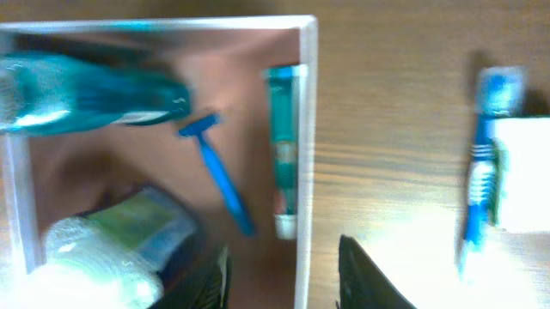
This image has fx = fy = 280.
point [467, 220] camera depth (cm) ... 24
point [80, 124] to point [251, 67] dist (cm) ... 14
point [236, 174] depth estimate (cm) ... 26
